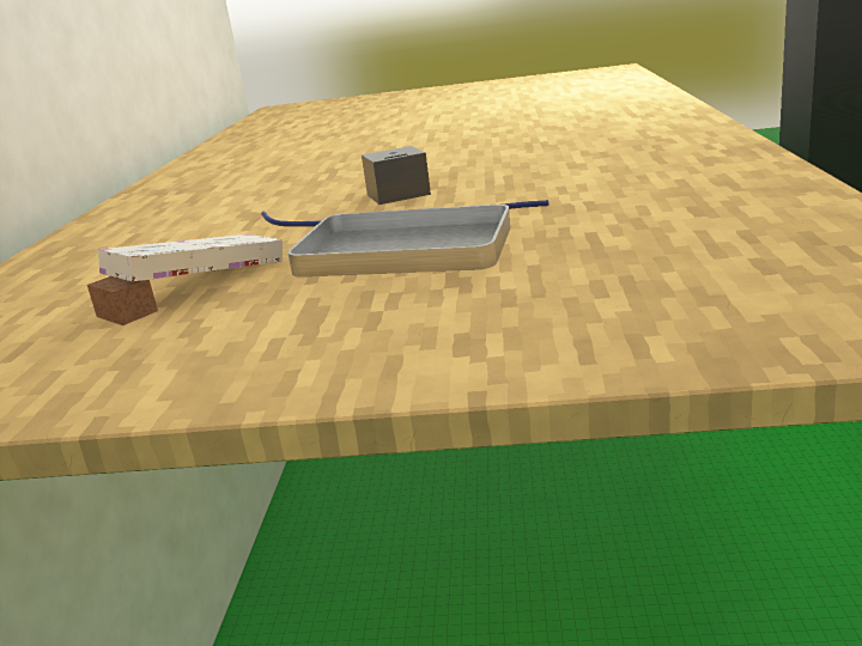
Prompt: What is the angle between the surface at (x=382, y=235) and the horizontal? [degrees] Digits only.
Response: 0

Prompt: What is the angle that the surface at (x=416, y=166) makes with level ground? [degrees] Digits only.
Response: 90

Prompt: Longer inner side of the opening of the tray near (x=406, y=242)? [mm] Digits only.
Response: 199

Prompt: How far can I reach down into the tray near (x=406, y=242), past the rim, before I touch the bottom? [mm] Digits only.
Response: 19

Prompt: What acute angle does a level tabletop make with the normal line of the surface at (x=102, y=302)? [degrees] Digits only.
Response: 0

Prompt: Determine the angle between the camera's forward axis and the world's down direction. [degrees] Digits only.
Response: 67

